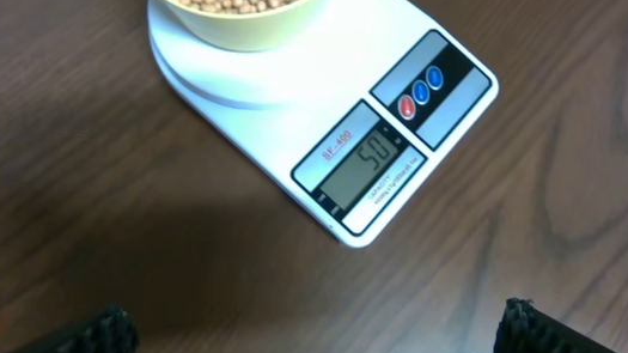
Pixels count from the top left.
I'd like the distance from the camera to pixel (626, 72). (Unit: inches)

around 11 in

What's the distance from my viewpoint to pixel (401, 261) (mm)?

around 233 mm

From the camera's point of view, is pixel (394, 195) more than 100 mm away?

yes

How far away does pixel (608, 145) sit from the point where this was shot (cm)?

around 26 cm

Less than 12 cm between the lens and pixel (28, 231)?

no

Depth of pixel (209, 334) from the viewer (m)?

around 0.22 m

